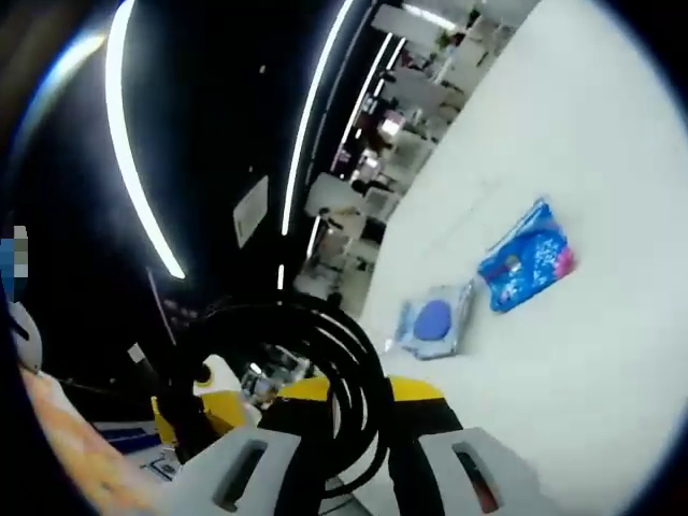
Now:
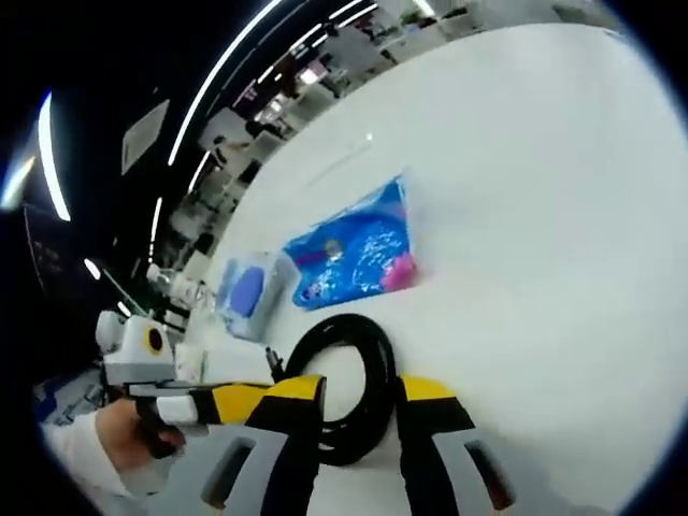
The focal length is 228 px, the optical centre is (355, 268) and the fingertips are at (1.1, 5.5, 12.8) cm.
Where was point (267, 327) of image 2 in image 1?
[462, 341]
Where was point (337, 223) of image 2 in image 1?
[512, 242]
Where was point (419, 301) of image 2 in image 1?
[581, 278]
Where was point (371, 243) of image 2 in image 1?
[539, 250]
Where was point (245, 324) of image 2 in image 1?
[438, 345]
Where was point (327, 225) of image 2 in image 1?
[505, 245]
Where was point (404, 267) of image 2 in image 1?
[568, 258]
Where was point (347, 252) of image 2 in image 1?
[523, 261]
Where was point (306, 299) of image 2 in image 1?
[500, 304]
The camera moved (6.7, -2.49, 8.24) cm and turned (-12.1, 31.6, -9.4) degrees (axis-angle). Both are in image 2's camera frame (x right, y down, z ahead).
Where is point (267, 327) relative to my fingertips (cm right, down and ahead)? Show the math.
Match in image 1: (462, 341)
Lens distortion: too large to triangulate
Estimated depth ≈ 24.3 cm
Right of the camera ≈ -10.2 cm
Down from the camera ≈ 6.8 cm
From the fingertips = (right, down, depth) − fingertips = (-10.2, 6.8, 24.3) − (1.1, 5.5, 12.8) = (-11.3, 1.3, 11.5) cm
Between the fingers? no
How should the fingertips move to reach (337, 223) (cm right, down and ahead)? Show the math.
Match in image 1: (512, 242)
Lens distortion: too large to triangulate
Estimated depth ≈ 19.7 cm
Right of the camera = (x − centre x) × depth ÷ focal length = (337 − 355) × 19.7 ÷ 228 = -1.6 cm
Down from the camera = (y − centre y) × depth ÷ focal length = (223 − 268) × 19.7 ÷ 228 = -3.9 cm
From the fingertips = (right, down, depth) − fingertips = (-1.6, -3.9, 19.7) − (1.1, 5.5, 12.8) = (-2.7, -9.4, 6.9) cm
Between the fingers? no
